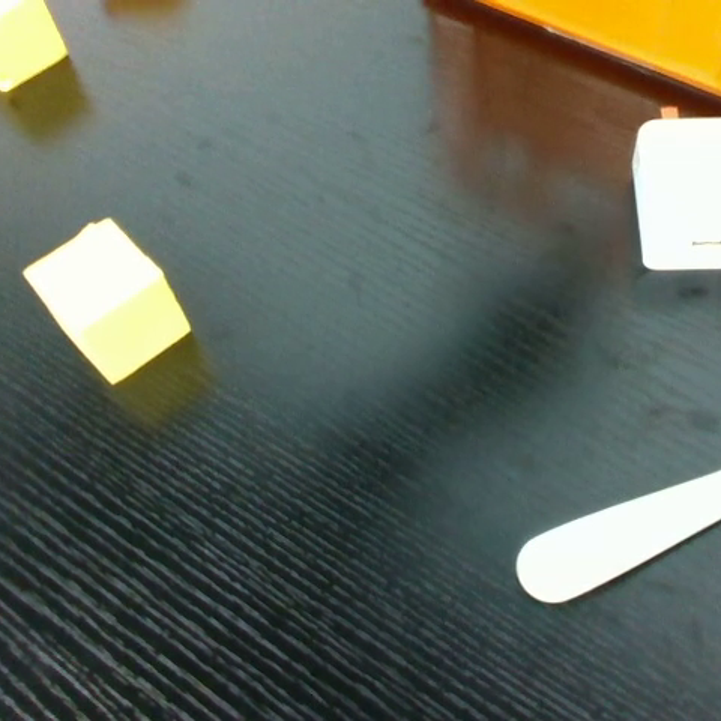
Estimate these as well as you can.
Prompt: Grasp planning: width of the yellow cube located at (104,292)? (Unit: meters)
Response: around 0.038 meters

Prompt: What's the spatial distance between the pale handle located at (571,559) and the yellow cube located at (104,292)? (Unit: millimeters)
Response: around 183 millimeters

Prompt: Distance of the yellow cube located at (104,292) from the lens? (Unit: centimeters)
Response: around 31.7 centimeters

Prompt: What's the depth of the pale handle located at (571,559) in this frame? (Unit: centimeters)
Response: around 29.6 centimeters

